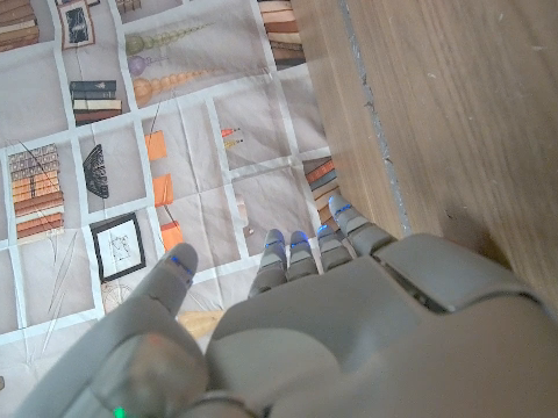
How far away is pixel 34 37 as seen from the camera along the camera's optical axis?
0.630 metres

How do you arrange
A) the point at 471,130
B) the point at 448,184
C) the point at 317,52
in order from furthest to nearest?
the point at 317,52
the point at 448,184
the point at 471,130

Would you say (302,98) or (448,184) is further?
(302,98)

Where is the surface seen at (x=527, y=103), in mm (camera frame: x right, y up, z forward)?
(108, 42, 110)

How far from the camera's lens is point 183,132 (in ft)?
1.854

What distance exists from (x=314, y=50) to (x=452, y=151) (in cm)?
38.2

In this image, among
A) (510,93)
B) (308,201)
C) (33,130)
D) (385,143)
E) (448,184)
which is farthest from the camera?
(33,130)

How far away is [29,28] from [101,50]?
0.622 ft

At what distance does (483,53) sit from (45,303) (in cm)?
72.9

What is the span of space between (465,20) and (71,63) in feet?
2.494

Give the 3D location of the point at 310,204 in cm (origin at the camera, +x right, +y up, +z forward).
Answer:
(6.4, 0.7, 51.3)

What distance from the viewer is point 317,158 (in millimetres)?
545

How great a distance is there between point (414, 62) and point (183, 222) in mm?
464

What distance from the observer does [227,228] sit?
0.517 m

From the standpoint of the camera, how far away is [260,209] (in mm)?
518

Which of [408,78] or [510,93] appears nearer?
[510,93]

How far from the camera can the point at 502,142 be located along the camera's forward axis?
0.412ft

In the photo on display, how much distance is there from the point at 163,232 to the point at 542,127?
0.548 m

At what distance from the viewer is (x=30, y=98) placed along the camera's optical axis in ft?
1.985

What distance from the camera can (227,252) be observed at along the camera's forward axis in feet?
1.670

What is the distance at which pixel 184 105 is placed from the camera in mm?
573

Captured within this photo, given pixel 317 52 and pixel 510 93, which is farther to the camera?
pixel 317 52

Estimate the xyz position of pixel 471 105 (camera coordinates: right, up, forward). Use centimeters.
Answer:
(10.6, 5.3, 14.0)
